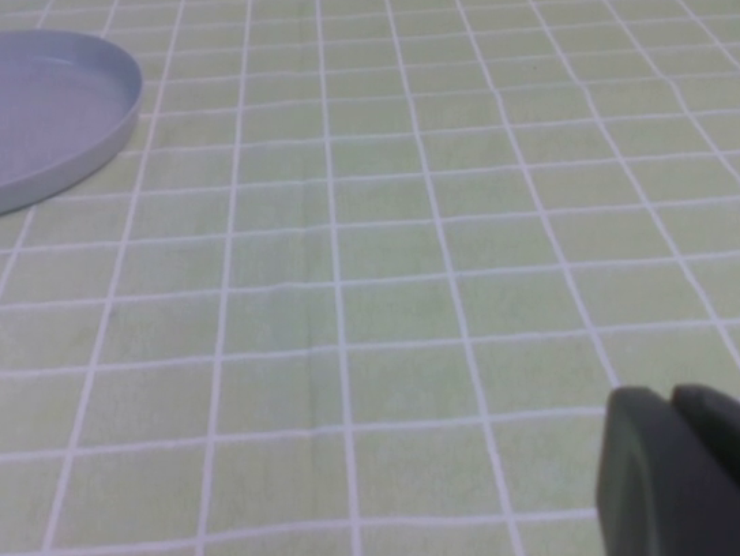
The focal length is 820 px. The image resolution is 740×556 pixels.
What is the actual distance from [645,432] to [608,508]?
23mm

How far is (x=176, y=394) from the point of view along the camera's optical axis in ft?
1.05

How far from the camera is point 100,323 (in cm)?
35.2

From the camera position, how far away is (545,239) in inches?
15.32

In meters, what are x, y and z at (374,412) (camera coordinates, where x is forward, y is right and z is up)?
(0.311, 0.002, -0.051)

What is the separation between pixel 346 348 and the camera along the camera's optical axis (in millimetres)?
337

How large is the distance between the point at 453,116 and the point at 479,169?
0.06 m

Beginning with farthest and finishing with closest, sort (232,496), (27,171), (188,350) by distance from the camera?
(27,171) → (188,350) → (232,496)

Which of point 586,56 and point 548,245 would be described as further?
point 586,56

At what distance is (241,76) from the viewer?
0.52 meters

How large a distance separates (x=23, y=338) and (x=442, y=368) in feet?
0.57

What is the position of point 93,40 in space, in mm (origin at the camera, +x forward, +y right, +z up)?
(527, -175, 150)

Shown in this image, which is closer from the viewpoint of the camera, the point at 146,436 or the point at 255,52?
the point at 146,436

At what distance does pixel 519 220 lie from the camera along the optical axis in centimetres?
40.1

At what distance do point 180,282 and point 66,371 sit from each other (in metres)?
0.07

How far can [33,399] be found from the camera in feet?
1.05

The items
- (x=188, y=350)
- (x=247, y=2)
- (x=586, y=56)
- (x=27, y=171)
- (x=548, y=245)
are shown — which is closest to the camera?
(x=188, y=350)

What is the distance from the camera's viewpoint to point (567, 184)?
42.3cm

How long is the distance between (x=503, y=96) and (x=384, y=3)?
15.7cm

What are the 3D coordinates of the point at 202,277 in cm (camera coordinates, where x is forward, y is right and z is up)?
(37.3, -7.6, 0.0)

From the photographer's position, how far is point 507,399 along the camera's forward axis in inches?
12.36

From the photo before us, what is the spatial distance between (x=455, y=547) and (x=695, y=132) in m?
0.29

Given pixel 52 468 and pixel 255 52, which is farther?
pixel 255 52
